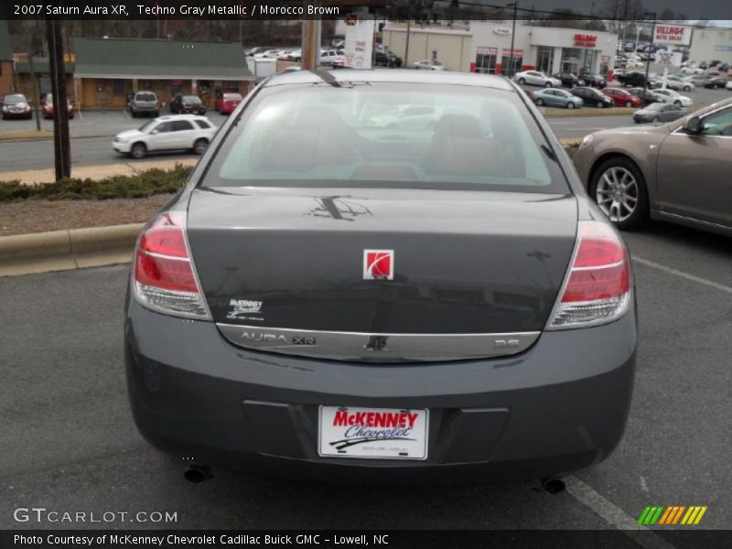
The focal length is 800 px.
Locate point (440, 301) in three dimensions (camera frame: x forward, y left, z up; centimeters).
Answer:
(234, -22, -8)

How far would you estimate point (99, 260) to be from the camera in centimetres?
600

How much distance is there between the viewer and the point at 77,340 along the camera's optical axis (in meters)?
4.48

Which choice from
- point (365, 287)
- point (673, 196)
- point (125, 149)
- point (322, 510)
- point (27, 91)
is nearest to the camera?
point (365, 287)

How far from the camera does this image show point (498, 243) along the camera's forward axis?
7.85ft

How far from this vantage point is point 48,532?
271 centimetres

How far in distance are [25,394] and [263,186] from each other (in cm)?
181

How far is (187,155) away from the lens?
1345 inches

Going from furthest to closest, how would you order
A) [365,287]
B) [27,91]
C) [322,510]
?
1. [27,91]
2. [322,510]
3. [365,287]

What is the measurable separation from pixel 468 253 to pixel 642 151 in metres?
5.32

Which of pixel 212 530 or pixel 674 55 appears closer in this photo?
pixel 212 530

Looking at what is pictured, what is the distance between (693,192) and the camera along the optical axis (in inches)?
263

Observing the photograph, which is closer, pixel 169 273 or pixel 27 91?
pixel 169 273

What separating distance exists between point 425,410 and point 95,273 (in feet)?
13.3

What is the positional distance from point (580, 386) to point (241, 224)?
113 centimetres

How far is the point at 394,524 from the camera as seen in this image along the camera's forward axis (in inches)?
110

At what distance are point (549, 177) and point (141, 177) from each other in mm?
7161

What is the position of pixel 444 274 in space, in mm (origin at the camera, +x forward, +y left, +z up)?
(2344, -230, -1)

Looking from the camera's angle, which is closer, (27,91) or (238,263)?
(238,263)

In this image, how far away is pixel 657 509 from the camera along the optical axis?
294 centimetres

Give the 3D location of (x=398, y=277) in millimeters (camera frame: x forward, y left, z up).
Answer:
(2336, -95, -9)

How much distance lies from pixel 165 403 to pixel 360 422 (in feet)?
1.98

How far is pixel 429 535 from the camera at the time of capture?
2742 millimetres
